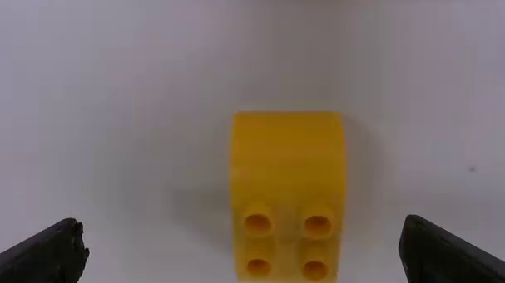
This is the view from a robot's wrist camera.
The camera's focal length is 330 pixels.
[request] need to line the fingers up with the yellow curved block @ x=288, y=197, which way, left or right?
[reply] right
